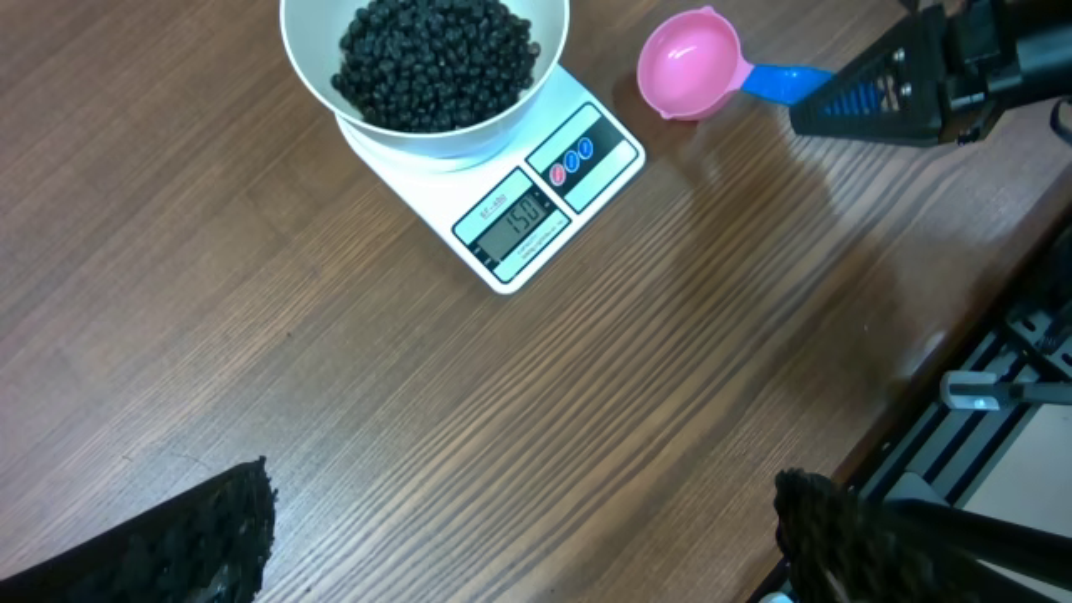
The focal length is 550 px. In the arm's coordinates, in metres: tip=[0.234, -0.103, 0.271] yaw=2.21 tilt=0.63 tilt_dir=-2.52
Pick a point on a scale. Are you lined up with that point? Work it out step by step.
Scale: pixel (508, 201)
Going straight down, the gripper lands at: (527, 423)
Gap right in the image ~ -0.016 m
Gap up in the image ~ 0.153 m
Image right, in the arm's axes = (cos(yaw), sin(yaw)) = (cos(2.21), sin(2.21)) = (-0.597, 0.803)
Image up, in the arm's axes = (-sin(yaw), cos(yaw)) = (-0.803, -0.597)
Move = gap right * image right + gap up * image up = -0.016 * (-0.597, 0.803) + 0.153 * (-0.803, -0.597) = (-0.113, -0.104) m
Goal = tip + move = (0.234, -0.103) + (-0.113, -0.104) = (0.121, -0.207) m
Distance to move = sqrt((-0.113)**2 + (-0.104)**2) = 0.154 m
Lined up (within 0.02 m)? 0.154 >= 0.02, so no
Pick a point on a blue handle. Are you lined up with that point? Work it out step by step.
Blue handle: pixel (783, 84)
Going straight down, the gripper lands at: (527, 423)
Gap right in the image ~ 0.165 m
Gap up in the image ~ 0.224 m
Image right, in the arm's axes = (cos(yaw), sin(yaw)) = (cos(2.21), sin(2.21)) = (-0.597, 0.803)
Image up, in the arm's axes = (-sin(yaw), cos(yaw)) = (-0.803, -0.597)
Move = gap right * image right + gap up * image up = 0.165 * (-0.597, 0.803) + 0.224 * (-0.803, -0.597) = (-0.278, -0.001) m
Goal = tip + move = (0.234, -0.103) + (-0.278, -0.001) = (-0.044, -0.104) m
Distance to move = sqrt((-0.278)**2 + (-0.001)**2) = 0.278 m
Lined up (within 0.02 m)? 0.278 >= 0.02, so no
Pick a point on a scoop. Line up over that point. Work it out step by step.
Scoop: pixel (694, 69)
Going straight down, the gripper lands at: (527, 423)
Gap right in the image ~ 0.116 m
Gap up in the image ~ 0.254 m
Image right, in the arm's axes = (cos(yaw), sin(yaw)) = (cos(2.21), sin(2.21)) = (-0.597, 0.803)
Image up, in the arm's axes = (-sin(yaw), cos(yaw)) = (-0.803, -0.597)
Move = gap right * image right + gap up * image up = 0.116 * (-0.597, 0.803) + 0.254 * (-0.803, -0.597) = (-0.273, -0.058) m
Goal = tip + move = (0.234, -0.103) + (-0.273, -0.058) = (-0.039, -0.161) m
Distance to move = sqrt((-0.273)**2 + (-0.058)**2) = 0.279 m
Lined up to begin with (within 0.02 m)? 0.279 >= 0.02, so no
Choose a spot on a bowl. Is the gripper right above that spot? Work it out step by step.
Bowl: pixel (322, 30)
Going straight down, the gripper lands at: (527, 423)
Gap right in the image ~ -0.135 m
Gap up in the image ~ 0.246 m
Image right, in the arm's axes = (cos(yaw), sin(yaw)) = (cos(2.21), sin(2.21)) = (-0.597, 0.803)
Image up, in the arm's axes = (-sin(yaw), cos(yaw)) = (-0.803, -0.597)
Move = gap right * image right + gap up * image up = -0.135 * (-0.597, 0.803) + 0.246 * (-0.803, -0.597) = (-0.117, -0.255) m
Goal = tip + move = (0.234, -0.103) + (-0.117, -0.255) = (0.117, -0.358) m
Distance to move = sqrt((-0.117)**2 + (-0.255)**2) = 0.281 m
Lined up (within 0.02 m)? 0.281 >= 0.02, so no
